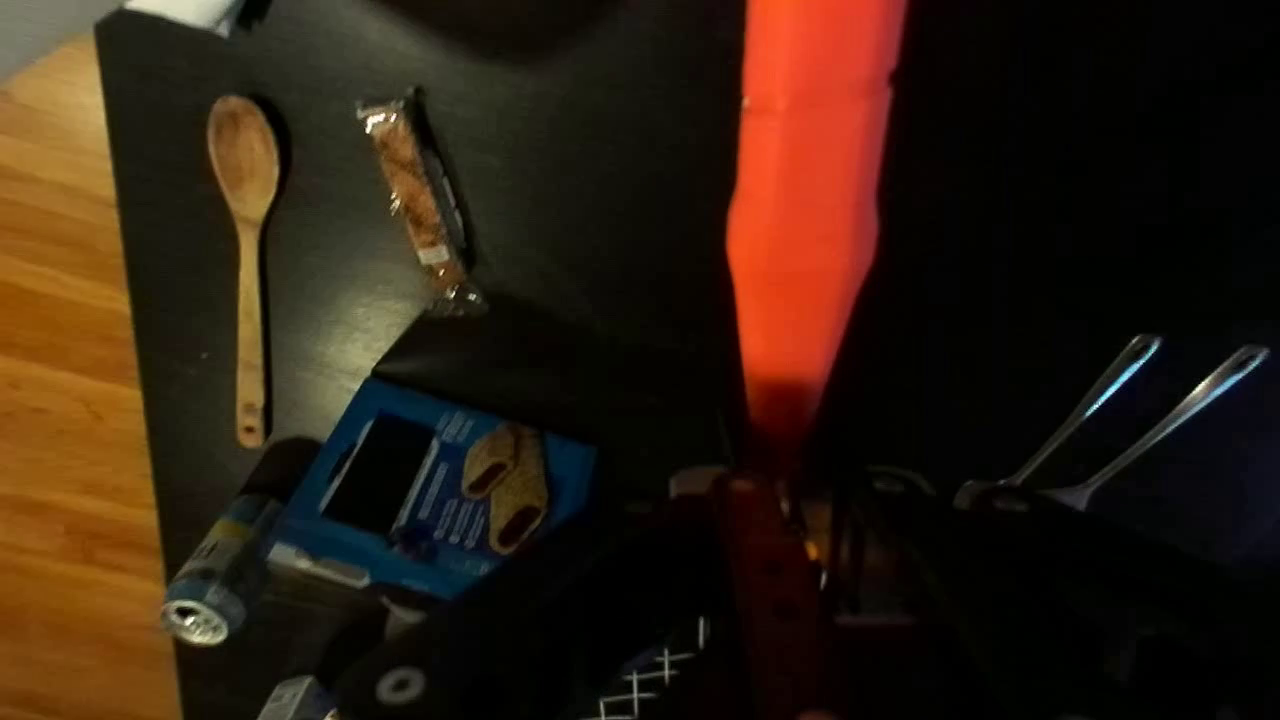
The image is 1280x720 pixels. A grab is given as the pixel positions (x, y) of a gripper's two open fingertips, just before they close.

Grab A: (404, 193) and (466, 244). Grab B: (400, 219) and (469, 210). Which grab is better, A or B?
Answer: B

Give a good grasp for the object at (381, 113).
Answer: [[398, 250], [473, 174]]

